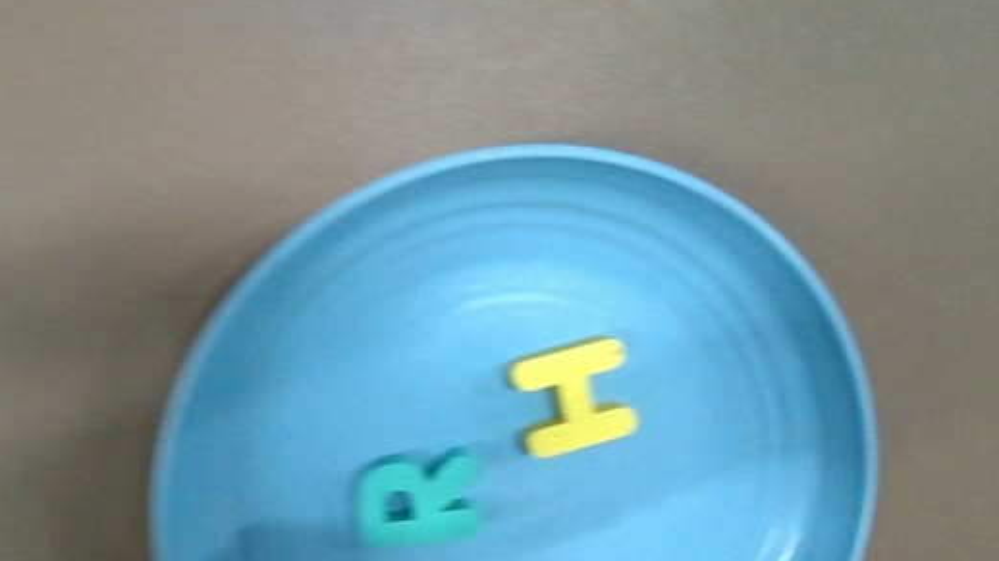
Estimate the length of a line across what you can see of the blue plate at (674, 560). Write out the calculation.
Actual size ≈ 18.9 cm
Opposite edges: (174, 391), (874, 461)
Size in pixels = √((874 − 174)² + (461 − 391)²) = 703 px
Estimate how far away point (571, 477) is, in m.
0.222
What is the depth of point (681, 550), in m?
0.231
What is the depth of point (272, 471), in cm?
20.9
